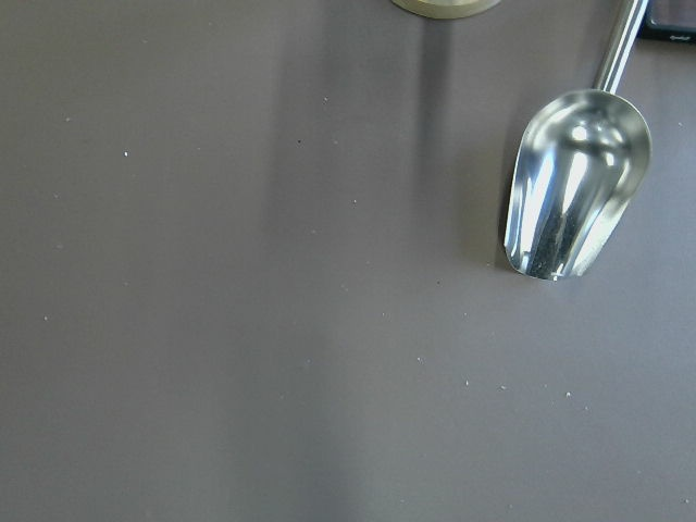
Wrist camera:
Prompt: distance camera the metal scoop at <576, 195>
[A] 20 centimeters
[B] 144 centimeters
[C] 75 centimeters
[D] 39 centimeters
Response: [D]

Prompt: Report the point-to-point distance between the metal scoop at <576, 195> and the surface at <671, 178>.
[A] 16 centimeters
[B] 46 centimeters
[C] 27 centimeters
[D] 9 centimeters
Response: [D]

Prompt: What's the z-distance of the surface at <196, 432> from the camera?
[A] 9 centimeters
[B] 40 centimeters
[C] 19 centimeters
[D] 4 centimeters
Response: [B]

Prompt: Give me the range from the camera to the surface at <548, 84>.
[A] 155 centimeters
[B] 81 centimeters
[C] 296 centimeters
[D] 42 centimeters
Response: [D]

